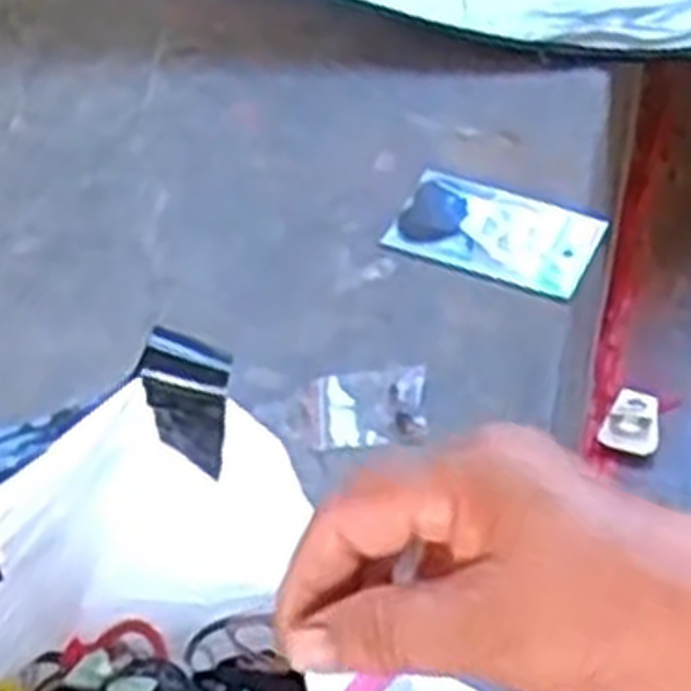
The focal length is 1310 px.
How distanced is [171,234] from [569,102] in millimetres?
314

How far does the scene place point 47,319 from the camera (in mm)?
897

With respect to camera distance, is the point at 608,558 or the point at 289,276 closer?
the point at 608,558

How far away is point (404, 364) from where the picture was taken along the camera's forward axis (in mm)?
845

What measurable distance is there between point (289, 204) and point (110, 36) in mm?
278

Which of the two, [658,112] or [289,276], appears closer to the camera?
[289,276]

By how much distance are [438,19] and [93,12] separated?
12.16 inches

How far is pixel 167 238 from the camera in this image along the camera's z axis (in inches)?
36.70

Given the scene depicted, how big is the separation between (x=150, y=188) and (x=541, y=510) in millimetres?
689

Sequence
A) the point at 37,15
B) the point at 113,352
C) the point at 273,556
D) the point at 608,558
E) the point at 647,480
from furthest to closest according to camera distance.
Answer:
the point at 37,15, the point at 647,480, the point at 113,352, the point at 273,556, the point at 608,558

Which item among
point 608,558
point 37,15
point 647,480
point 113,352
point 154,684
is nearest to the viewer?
point 608,558

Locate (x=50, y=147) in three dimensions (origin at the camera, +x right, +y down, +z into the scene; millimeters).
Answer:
(-219, -150, 1008)

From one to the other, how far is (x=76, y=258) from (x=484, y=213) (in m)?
0.282

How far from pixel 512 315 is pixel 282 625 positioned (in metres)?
0.519

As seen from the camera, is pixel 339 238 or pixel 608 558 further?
pixel 339 238

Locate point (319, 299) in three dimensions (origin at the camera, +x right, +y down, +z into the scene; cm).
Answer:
(-1.7, -3.1, 88.6)

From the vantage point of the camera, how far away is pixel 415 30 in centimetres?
104.4

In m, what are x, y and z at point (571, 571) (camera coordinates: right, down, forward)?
(0.054, 0.054, 0.315)

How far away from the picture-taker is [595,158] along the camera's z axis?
3.091ft

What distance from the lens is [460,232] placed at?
904 millimetres

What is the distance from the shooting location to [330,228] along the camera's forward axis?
914 millimetres

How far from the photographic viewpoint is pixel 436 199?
3.050ft

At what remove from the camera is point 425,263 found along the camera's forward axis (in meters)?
0.882
